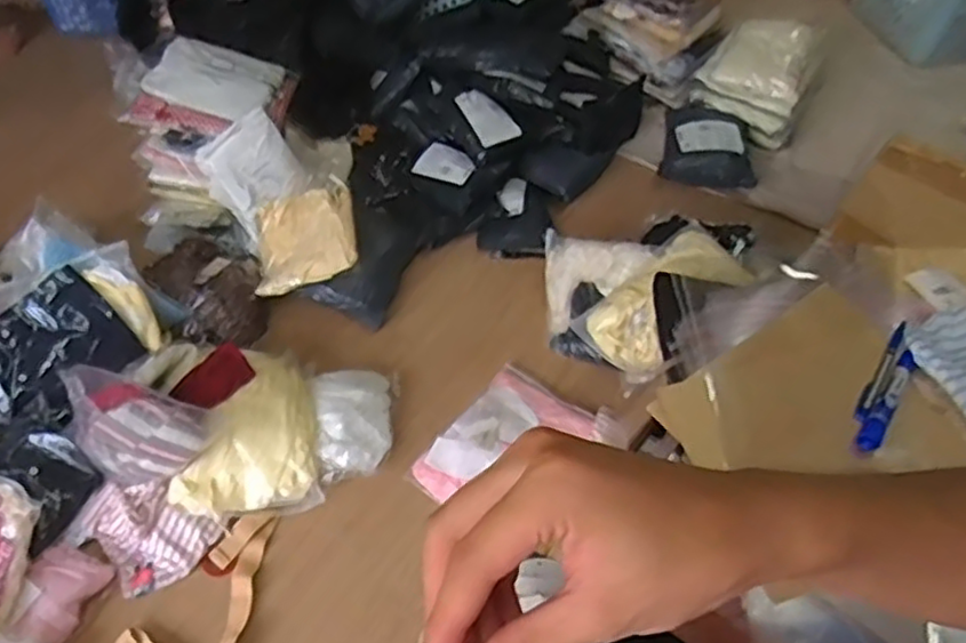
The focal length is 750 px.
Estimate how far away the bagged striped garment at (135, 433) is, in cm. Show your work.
Endpoints: (61, 374), (207, 436)
Physical span ≈ 25.3 cm
Span in pixels = √((207 − 61)² + (436 − 374)²) = 159 px
Depth = focal length × physical span ÷ span in pixels = 750 × 25.3 ÷ 159 = 119.3 cm
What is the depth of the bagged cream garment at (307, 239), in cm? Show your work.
Endpoints: (344, 185), (258, 295)
Physical span ≈ 29.0 cm
Span in pixels = √((344 − 258)² + (295 − 185)²) = 140 px
Depth = focal length × physical span ÷ span in pixels = 750 × 29.0 ÷ 140 = 155.4 cm
